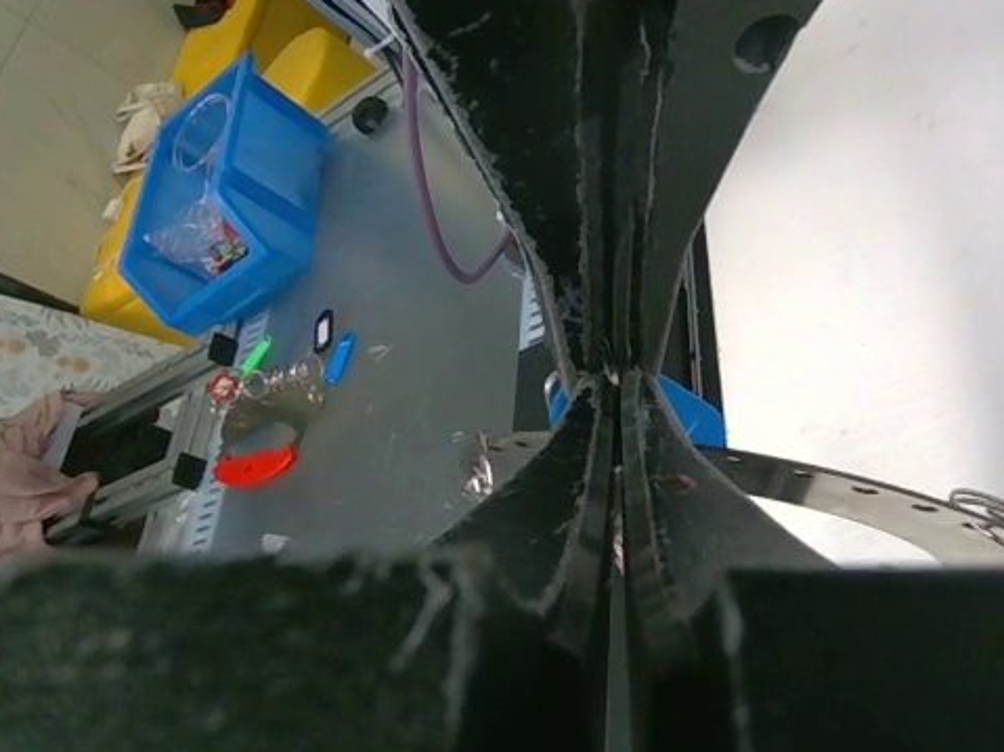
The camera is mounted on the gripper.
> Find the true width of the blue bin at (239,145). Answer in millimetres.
244
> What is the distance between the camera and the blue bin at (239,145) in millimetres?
838
